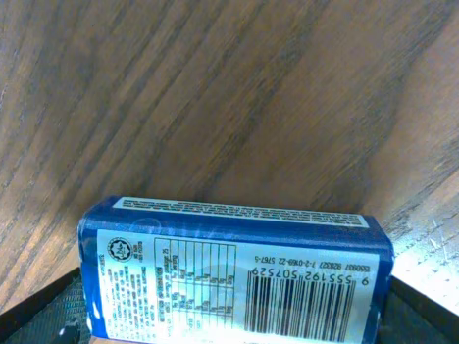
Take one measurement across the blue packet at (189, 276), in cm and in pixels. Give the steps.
Actual size ≈ 7.5 cm
Edges: (82, 268), (387, 291)
Size in pixels = √((387 - 82)² + (291 - 268)²) = 306 px
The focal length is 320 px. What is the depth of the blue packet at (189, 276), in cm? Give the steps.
Distance = focal length · actual size / size in pixels = 320 · 7.5 / 306 = 7.8 cm
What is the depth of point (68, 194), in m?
0.104
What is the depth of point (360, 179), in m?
0.088
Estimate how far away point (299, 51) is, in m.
0.080
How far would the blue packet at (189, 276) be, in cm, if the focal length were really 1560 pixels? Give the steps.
Distance = focal length · actual size / size in pixels = 1560 · 7.5 / 306 = 38.2 cm
